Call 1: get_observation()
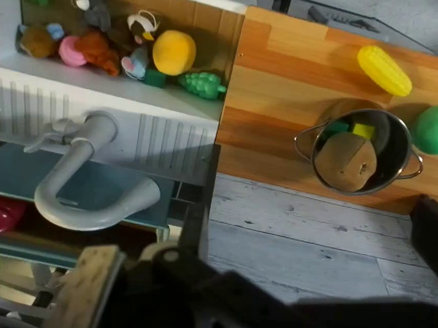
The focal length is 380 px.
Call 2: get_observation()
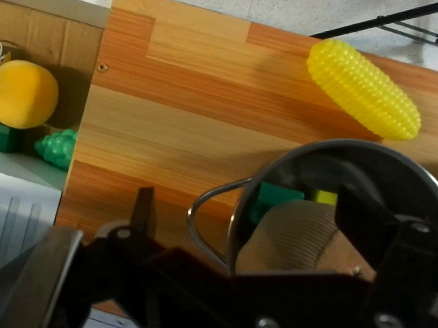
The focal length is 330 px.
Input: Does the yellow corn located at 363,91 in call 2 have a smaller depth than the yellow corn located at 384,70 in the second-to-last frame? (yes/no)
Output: Yes.
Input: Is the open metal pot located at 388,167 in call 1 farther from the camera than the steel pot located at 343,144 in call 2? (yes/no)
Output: Yes.
